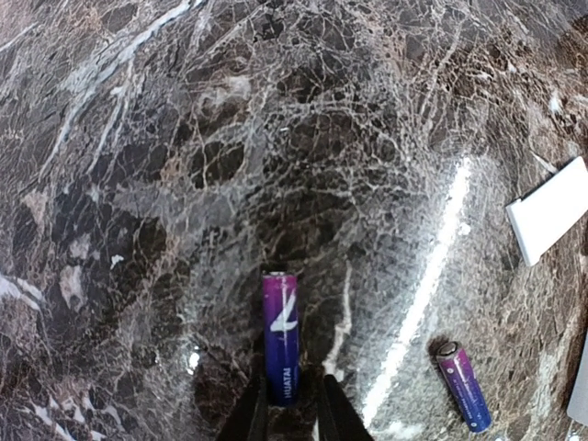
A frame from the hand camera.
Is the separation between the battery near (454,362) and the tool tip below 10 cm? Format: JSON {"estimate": true}
